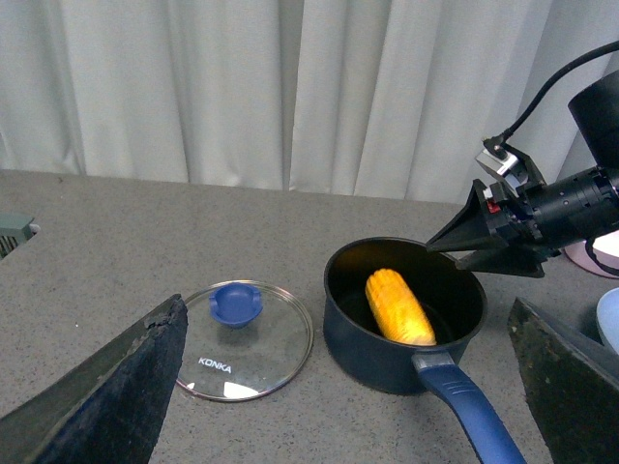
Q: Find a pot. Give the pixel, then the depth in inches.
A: (368, 353), 14.3 inches
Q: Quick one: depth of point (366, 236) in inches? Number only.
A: 24.7
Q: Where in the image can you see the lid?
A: (247, 338)
